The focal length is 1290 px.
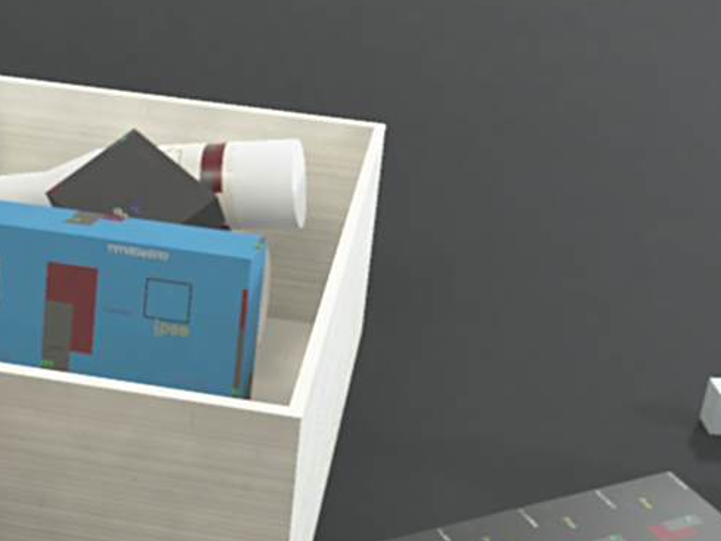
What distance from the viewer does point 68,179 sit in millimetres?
821

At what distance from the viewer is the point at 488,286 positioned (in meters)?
1.10

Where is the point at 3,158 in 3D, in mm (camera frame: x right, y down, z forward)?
(-273, -85, 973)

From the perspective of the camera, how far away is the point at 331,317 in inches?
26.55

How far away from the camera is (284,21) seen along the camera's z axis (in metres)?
1.79

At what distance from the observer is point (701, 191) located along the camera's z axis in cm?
135.2

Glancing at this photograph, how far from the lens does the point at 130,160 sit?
82.4cm

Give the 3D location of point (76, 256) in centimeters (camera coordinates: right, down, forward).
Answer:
(-15.7, -0.8, 70.6)

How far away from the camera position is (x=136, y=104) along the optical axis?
3.091ft

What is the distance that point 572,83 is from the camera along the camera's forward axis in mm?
1650

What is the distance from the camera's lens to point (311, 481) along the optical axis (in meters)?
0.69
